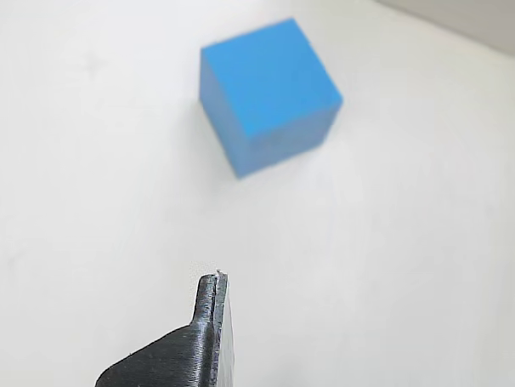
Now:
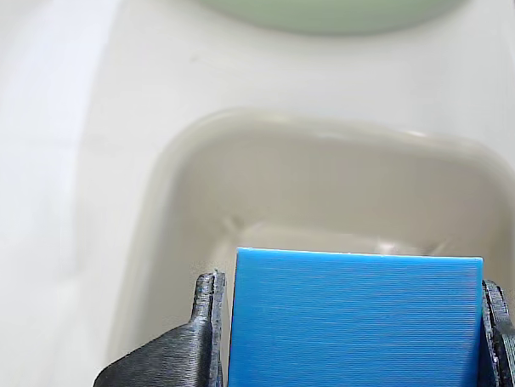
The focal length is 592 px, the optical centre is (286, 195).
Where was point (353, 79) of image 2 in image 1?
out of view
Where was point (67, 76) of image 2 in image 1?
out of view
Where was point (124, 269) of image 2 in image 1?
out of view
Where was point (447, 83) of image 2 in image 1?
out of view
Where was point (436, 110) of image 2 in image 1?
out of view
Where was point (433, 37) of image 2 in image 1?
out of view
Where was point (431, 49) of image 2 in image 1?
out of view
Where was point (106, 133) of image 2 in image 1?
out of view
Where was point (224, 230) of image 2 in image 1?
out of view
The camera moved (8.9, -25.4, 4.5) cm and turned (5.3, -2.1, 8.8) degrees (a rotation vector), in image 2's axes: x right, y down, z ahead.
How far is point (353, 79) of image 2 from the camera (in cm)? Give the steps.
Match in image 1: out of view, so can't triangulate
Depth by eye ≈ 39.4 cm
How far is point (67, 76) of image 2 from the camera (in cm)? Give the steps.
Match in image 1: out of view, so can't triangulate
Depth by eye ≈ 38.7 cm
